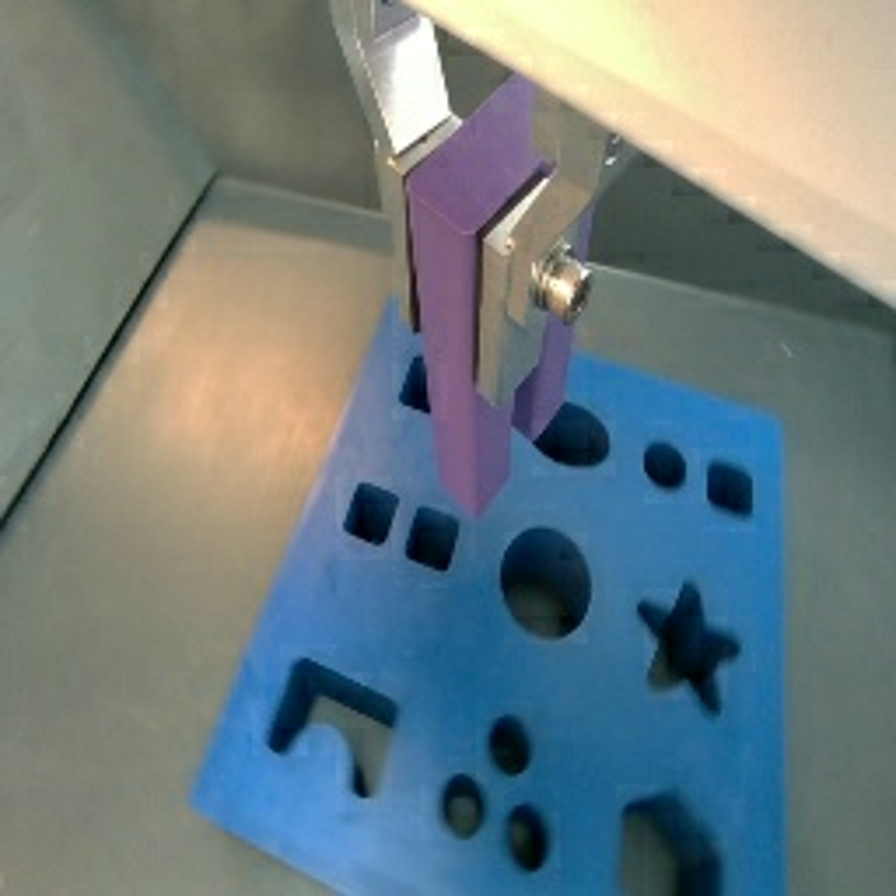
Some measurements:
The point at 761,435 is 5.1 cm above the work surface.
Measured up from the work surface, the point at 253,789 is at 4.9 cm.
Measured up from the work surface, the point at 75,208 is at 4.9 cm.
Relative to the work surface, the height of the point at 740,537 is 5.1 cm.
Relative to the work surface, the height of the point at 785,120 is 25.8 cm.
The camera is 29.4 cm above the work surface.
